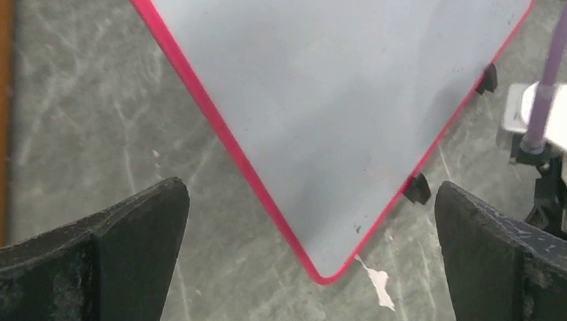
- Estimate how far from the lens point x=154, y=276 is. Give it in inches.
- 5.0 in
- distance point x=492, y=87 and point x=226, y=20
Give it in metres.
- 0.346 m
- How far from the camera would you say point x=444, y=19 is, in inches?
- 13.1 in
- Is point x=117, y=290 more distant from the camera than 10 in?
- no
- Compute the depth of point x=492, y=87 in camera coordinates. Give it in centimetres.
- 43.2 cm
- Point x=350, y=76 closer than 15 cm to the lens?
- no
